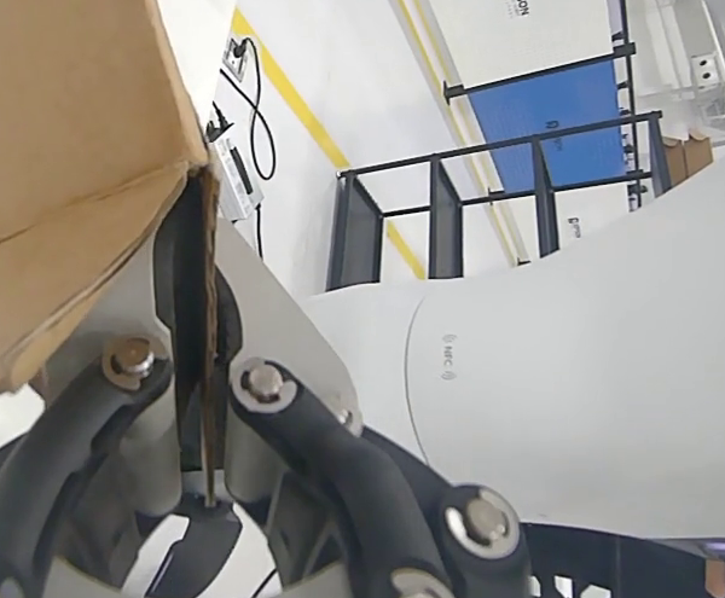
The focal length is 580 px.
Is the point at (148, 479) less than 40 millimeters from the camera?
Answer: no
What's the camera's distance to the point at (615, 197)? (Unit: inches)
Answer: 150.9
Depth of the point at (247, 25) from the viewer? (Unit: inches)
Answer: 70.4
